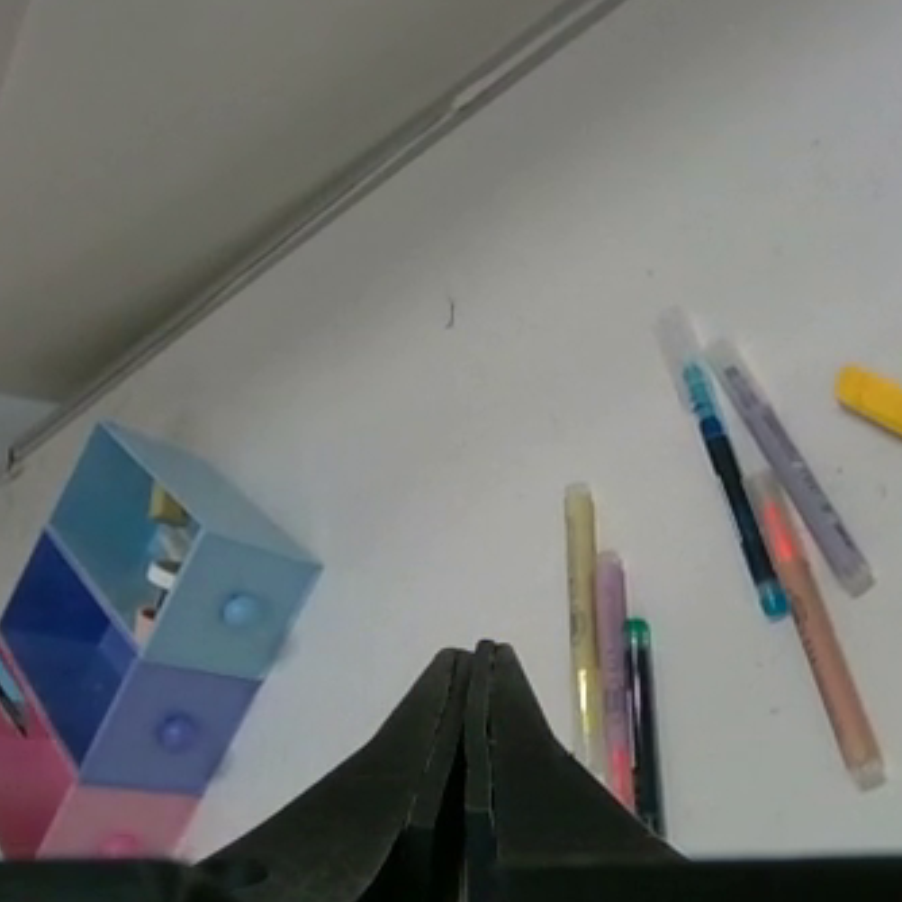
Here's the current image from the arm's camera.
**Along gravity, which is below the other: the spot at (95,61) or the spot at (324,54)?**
spot at (324,54)

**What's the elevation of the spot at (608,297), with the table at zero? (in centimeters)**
0.0

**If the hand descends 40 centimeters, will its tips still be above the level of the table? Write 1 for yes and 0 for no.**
0

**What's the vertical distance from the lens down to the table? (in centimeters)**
34.8

